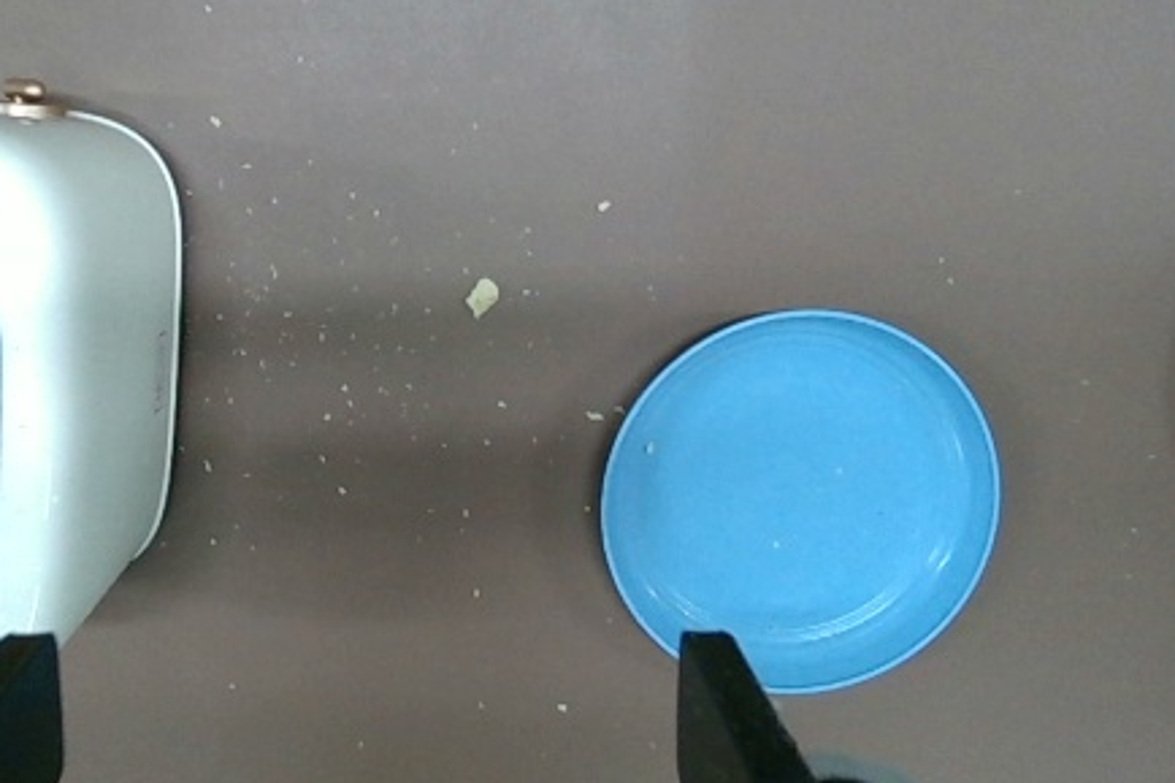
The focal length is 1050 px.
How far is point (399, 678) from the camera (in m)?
0.554
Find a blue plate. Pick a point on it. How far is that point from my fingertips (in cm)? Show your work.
Where the fingertips would meet: at (373, 655), depth: about 16.4 cm
Blue plate: at (800, 502), depth: about 53.4 cm
Forward = object depth - fingertip depth = 53.4 - 16.4 = 37.0 cm
Right of the fingertips: about 19.4 cm
Down from the fingertips: about 6.2 cm
Total distance = sqrt(forward^2 + right^2 + down^2) = sqrt(37.0^2 + 19.4^2 + 6.2^2) = 42.2 cm
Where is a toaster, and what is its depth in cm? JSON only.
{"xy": [1, 234], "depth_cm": 36.3}
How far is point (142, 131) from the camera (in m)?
0.517
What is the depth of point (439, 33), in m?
0.511
